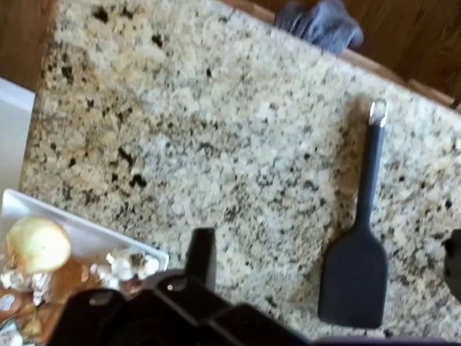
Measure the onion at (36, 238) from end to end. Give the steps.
True span ~ 8.3 cm
Endpoints: (35, 216), (39, 272)
Span in pixels = sqrt((39 - 35)**2 + (272 - 216)**2) = 56 px
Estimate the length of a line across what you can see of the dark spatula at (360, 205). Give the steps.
True span ~ 33.0 cm
Endpoints: (349, 327), (371, 102)
Span in pixels = sqrt((371 - 349)**2 + (327 - 102)**2) = 226 px
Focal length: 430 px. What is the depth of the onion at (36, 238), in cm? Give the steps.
Distance from the camera = focal length * true span / span in pixels = 430 * 8.3 / 56 = 63.7 cm
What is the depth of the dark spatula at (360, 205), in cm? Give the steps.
Distance from the camera = focal length * true span / span in pixels = 430 * 33.0 / 226 = 62.8 cm
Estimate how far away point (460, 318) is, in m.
0.638
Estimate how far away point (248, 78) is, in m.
0.552
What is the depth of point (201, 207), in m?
0.639
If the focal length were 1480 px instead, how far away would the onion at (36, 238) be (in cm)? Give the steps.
Distance from the camera = focal length * true span / span in pixels = 1480 * 8.3 / 56 = 219.4 cm
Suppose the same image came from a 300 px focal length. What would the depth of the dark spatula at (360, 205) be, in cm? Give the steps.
Distance from the camera = focal length * true span / span in pixels = 300 * 33.0 / 226 = 43.8 cm
